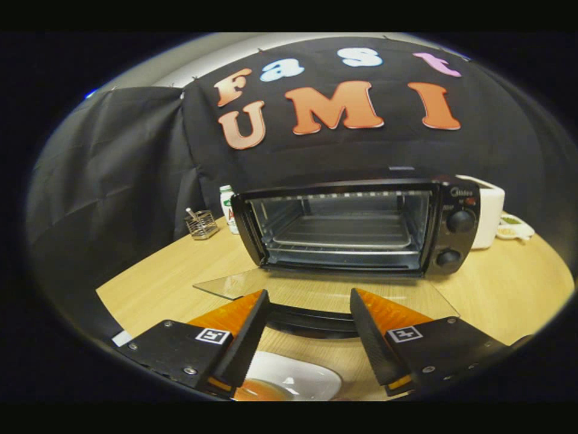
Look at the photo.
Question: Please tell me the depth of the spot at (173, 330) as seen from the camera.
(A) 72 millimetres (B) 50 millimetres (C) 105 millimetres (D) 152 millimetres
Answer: (A) 72 millimetres

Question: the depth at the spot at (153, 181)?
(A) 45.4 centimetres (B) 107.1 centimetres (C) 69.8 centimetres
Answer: (B) 107.1 centimetres

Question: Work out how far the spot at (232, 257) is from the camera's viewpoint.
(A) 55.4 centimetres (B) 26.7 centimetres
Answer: (A) 55.4 centimetres

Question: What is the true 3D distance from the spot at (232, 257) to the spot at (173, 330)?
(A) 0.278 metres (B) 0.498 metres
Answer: (B) 0.498 metres

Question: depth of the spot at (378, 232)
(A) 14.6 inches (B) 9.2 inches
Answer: (A) 14.6 inches

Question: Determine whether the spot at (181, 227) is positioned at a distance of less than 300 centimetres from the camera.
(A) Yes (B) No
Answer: (A) Yes

